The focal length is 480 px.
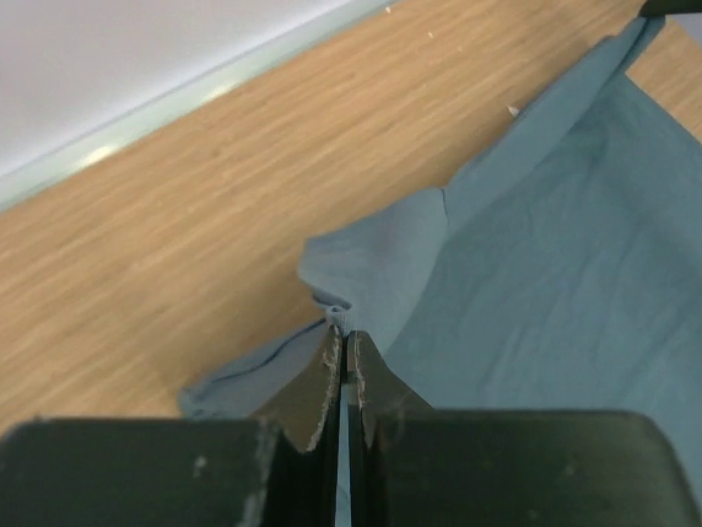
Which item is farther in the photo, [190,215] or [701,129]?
[701,129]

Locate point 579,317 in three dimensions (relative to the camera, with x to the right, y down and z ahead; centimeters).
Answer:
(22.2, 5.2, 46.1)

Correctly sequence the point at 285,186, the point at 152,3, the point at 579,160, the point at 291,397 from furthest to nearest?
the point at 579,160 → the point at 285,186 → the point at 152,3 → the point at 291,397

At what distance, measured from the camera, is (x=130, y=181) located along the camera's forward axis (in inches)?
17.00

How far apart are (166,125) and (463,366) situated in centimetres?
35.2

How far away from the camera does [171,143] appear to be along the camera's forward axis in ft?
1.48

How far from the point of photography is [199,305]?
0.41m

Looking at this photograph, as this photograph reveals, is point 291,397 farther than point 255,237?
No

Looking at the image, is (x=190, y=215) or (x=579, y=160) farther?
(x=579, y=160)

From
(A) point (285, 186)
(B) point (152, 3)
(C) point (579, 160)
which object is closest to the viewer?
(B) point (152, 3)

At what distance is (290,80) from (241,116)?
0.07 m

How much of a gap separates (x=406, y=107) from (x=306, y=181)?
14.1 cm

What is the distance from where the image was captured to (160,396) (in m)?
0.38

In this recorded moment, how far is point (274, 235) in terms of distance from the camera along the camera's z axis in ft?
1.44

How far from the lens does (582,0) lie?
606mm

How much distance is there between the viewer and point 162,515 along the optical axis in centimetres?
2.9

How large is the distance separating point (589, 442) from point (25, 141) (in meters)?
0.48

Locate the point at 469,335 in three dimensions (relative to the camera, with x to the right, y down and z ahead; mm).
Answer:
(108, 66, 437)

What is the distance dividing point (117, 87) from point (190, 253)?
16.0 cm

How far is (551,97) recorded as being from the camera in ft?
1.63

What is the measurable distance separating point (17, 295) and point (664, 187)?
25.36 inches

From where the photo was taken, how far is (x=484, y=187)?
475 mm

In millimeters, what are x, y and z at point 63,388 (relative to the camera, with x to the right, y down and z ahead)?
(-222, 97, 370)
